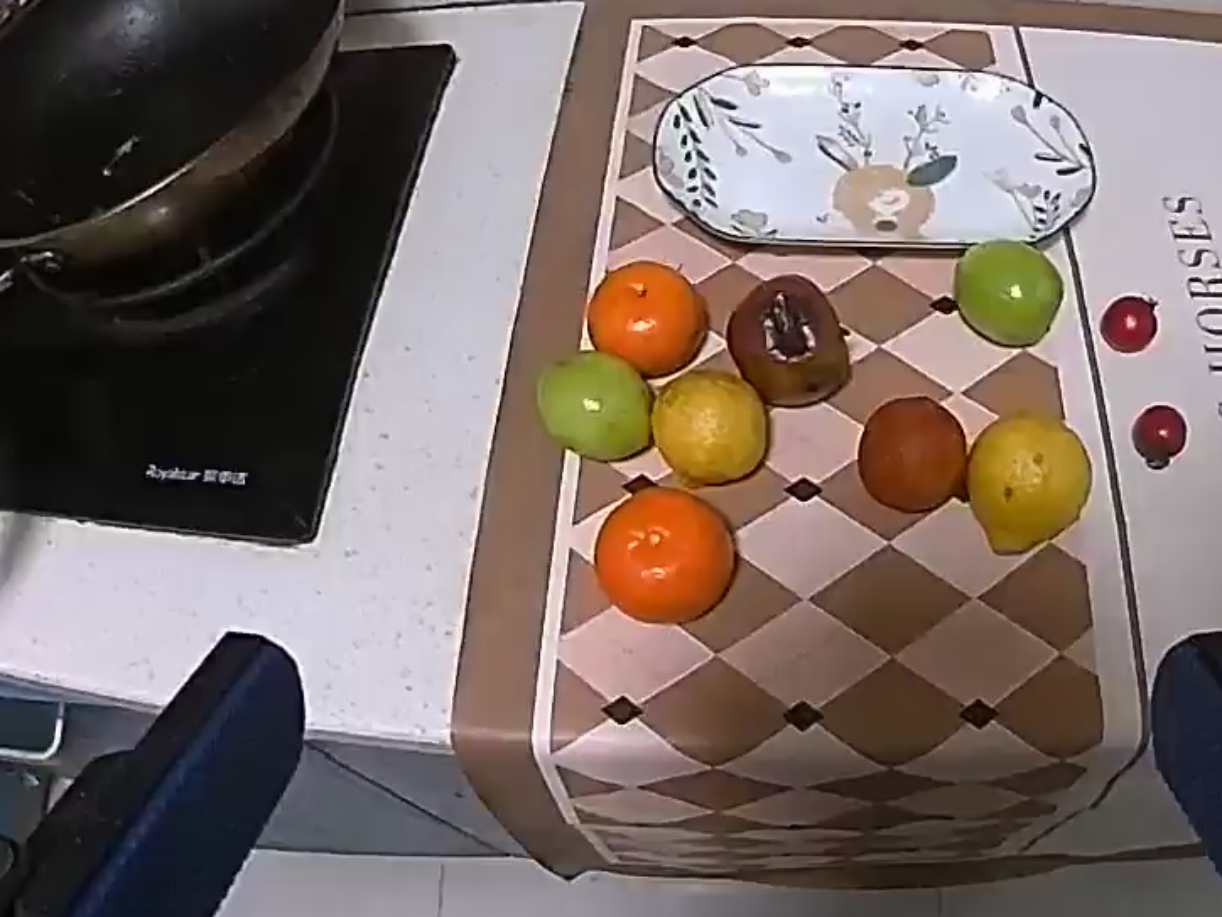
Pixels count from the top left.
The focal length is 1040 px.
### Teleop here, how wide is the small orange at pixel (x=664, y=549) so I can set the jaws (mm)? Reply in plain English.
65 millimetres wide.

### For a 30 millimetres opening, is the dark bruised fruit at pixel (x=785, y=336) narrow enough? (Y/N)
N.

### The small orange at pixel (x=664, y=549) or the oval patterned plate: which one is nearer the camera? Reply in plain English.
The small orange is nearer.

